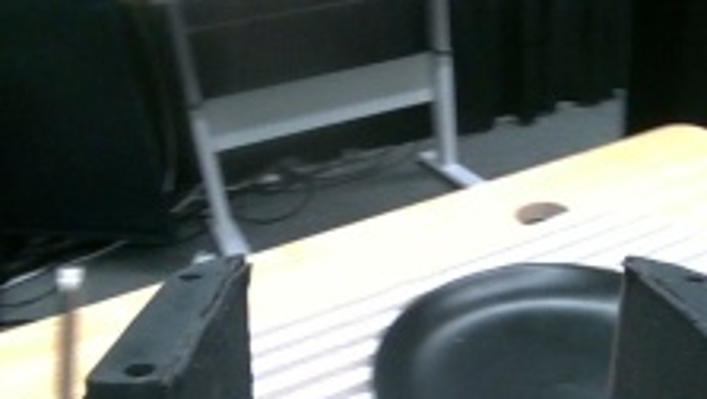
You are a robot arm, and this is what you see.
How far away from the viewer does the spot at (575, 308) sit? Round it.
Approximately 45 cm.

Would the black plate located at (521, 375) be more than 60 cm from the camera in this shot?
No.

Give me the range from the camera to the spot at (258, 201). Round it.
Approximately 217 cm.

Need the camera-distance difference: the spot at (106, 33) minus the spot at (486, 248). Round it.
Approximately 98 cm.

Estimate how far from the lens the spot at (391, 280) is. Round it.
Approximately 53 cm.

Which of the spot at (689, 147) and the spot at (343, 112) is at the front, depth-wise?
The spot at (689, 147).

